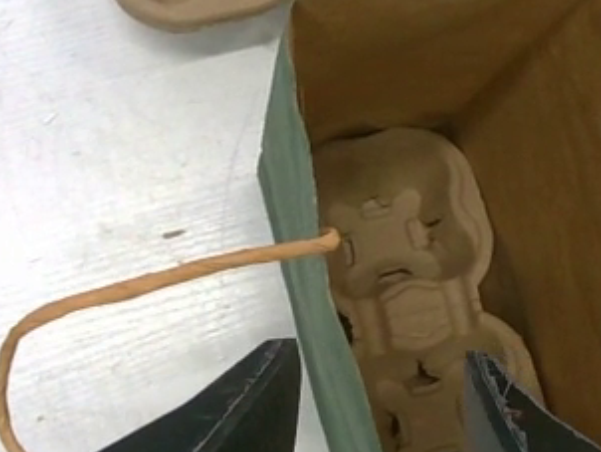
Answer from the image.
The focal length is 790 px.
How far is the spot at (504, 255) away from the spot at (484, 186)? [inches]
1.6 in
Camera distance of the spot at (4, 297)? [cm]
45.1 cm
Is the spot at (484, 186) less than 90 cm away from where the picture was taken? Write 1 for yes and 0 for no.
1
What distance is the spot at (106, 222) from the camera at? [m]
0.461 m
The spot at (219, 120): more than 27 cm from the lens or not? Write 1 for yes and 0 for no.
1
